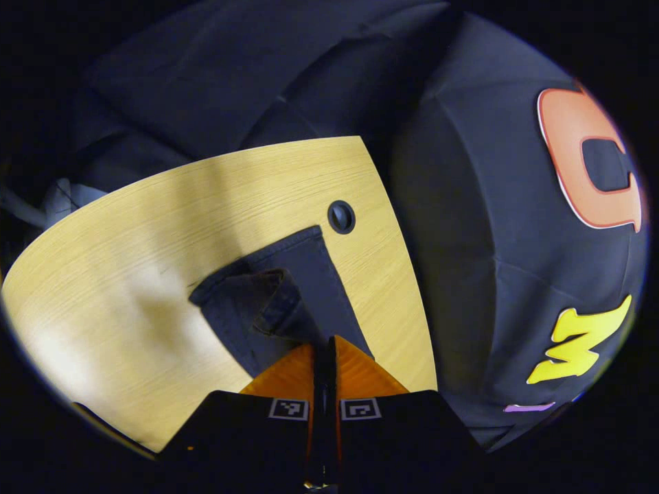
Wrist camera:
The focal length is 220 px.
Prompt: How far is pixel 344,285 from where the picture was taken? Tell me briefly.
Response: Around 332 millimeters.

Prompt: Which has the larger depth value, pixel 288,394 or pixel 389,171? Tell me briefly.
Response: Pixel 389,171 sits farther back.

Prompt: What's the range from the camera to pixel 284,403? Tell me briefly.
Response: 61 millimeters or so.

